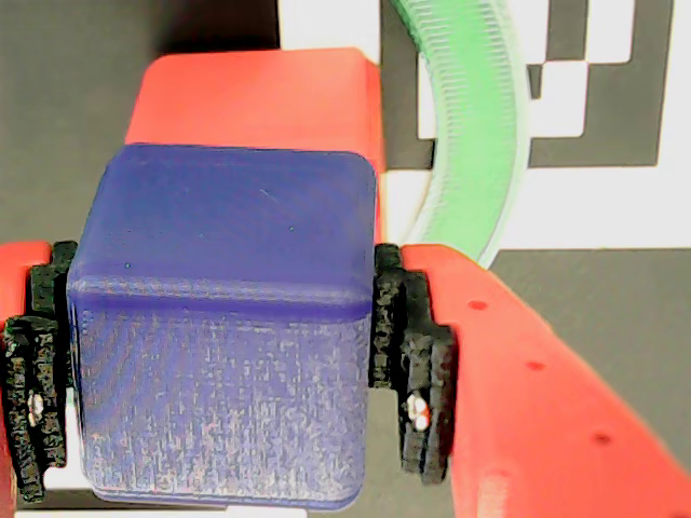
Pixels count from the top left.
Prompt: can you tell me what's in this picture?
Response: a gripper with red jaws and black pads is holding a blue cube in front of a red block, with a curved green piece and a black and white marker pattern nearby.

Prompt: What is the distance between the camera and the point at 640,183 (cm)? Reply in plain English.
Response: Depth: 17.8 cm.

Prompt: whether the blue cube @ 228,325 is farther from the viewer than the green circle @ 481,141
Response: no

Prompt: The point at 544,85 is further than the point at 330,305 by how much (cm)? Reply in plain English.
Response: Something like 7.4 cm.

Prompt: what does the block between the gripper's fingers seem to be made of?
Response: it looks like plastic, probably 3d printed.

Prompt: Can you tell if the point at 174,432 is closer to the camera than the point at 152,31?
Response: yes

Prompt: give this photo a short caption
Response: gripper holding a blue cube

